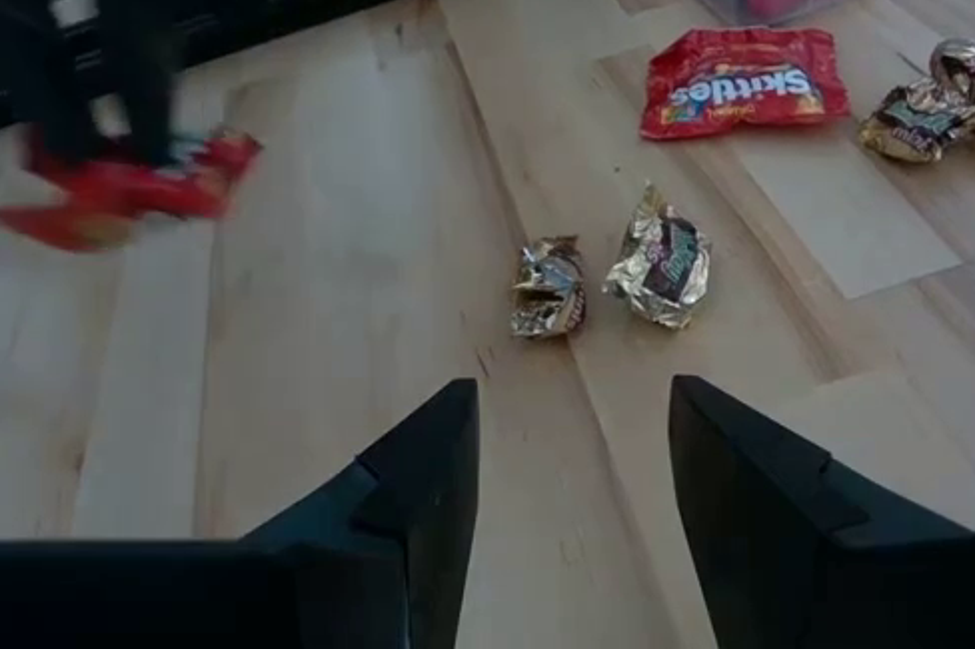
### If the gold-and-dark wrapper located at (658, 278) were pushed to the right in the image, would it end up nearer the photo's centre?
no

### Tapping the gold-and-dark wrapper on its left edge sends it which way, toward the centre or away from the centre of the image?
away from the centre

